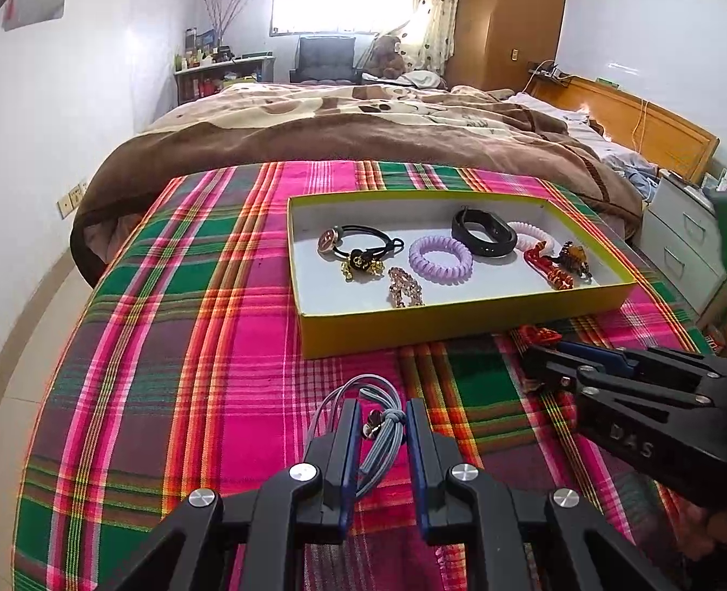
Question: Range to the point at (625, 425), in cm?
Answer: 8.4 centimeters

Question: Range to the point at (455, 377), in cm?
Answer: 18.2 centimeters

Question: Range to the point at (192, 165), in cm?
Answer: 62.9 centimeters

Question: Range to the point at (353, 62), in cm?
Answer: 224.9 centimeters

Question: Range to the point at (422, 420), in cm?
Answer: 9.9 centimeters

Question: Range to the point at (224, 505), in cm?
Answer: 6.8 centimeters

